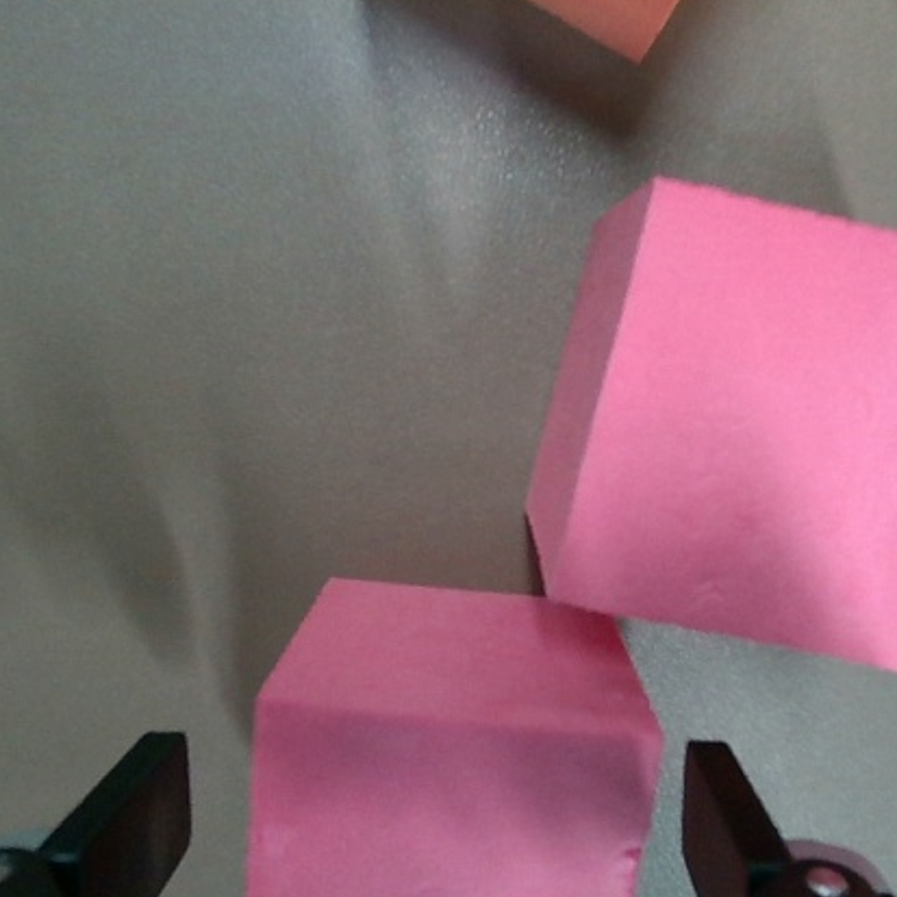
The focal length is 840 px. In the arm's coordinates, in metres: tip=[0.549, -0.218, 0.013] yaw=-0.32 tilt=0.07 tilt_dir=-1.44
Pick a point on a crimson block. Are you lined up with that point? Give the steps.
Crimson block: pixel (441, 782)
Where the gripper would land: (438, 783)
Offset right in the picture ≈ 0.003 m
Offset up in the picture ≈ 0.022 m
Picture right, in the arm's axes = (cos(yaw), sin(yaw)) = (cos(-0.32), sin(-0.32)) = (0.949, -0.315)
Picture up, in the arm's axes = (-sin(yaw), cos(yaw)) = (0.315, 0.949)
Move = offset right × picture right + offset up × picture up = 0.003 × (0.949, -0.315) + 0.022 × (0.315, 0.949) = (0.010, 0.020) m
Target = tip + move = (0.549, -0.218) + (0.010, 0.020) = (0.559, -0.198) m
Distance to move = √(0.010² + 0.020²) = 0.022 m
Lined up (within 0.02 m)? 0.022 ≥ 0.02, so no
